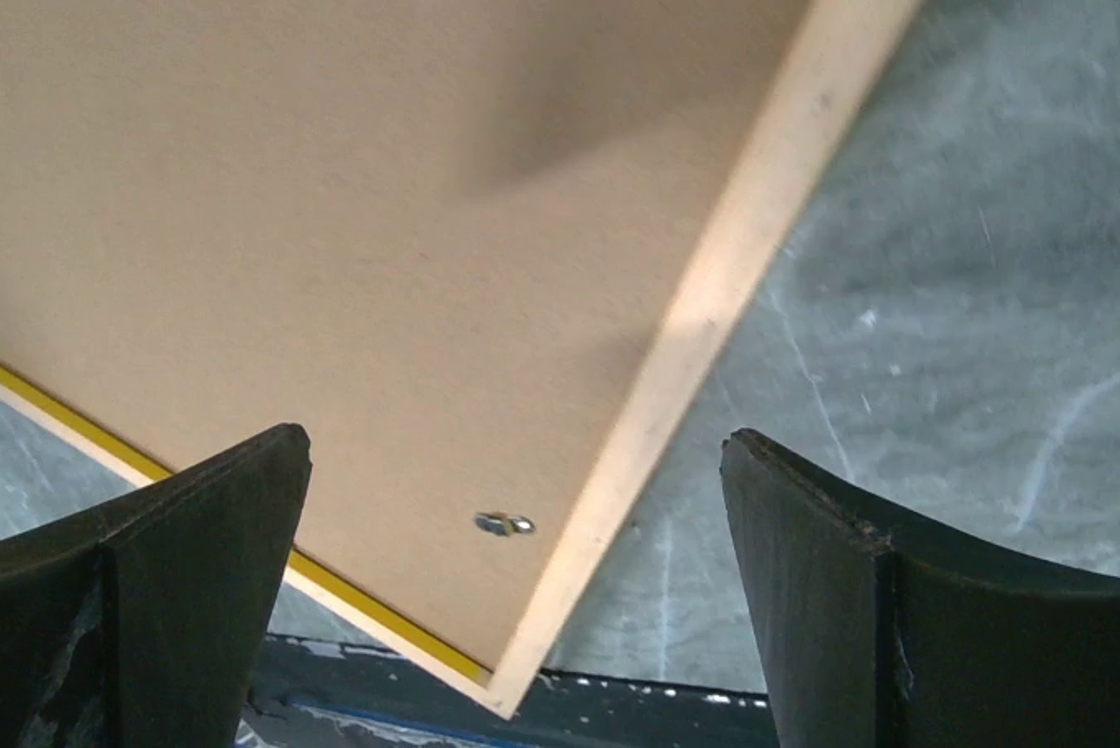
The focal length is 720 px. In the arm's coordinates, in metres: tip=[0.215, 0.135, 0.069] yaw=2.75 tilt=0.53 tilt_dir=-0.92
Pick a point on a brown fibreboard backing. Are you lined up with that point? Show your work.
Brown fibreboard backing: pixel (309, 187)
Spot straight below the gripper: (622, 302)
Error right in the picture ≈ -0.102 m
Error up in the picture ≈ 0.015 m
Picture right, in the arm's axes = (cos(yaw), sin(yaw)) = (cos(2.75), sin(2.75)) = (-0.924, 0.382)
Picture up, in the arm's axes = (-sin(yaw), cos(yaw)) = (-0.382, -0.924)
Move = error right * picture right + error up * picture up = -0.102 * (-0.924, 0.382) + 0.015 * (-0.382, -0.924) = (0.089, -0.053) m
Target = tip + move = (0.215, 0.135) + (0.089, -0.053) = (0.304, 0.082) m
Length of the move = sqrt(0.089^2 + (-0.053)^2) = 0.104 m
Lined up (within 0.02 m)? 0.104 >= 0.02, so no
